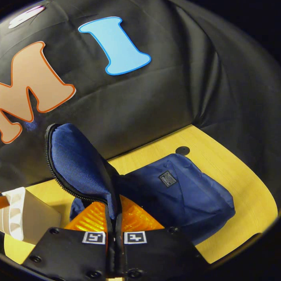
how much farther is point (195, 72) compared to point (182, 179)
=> 79mm
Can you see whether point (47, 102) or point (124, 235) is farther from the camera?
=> Point (47, 102)
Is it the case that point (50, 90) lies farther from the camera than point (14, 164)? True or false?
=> False
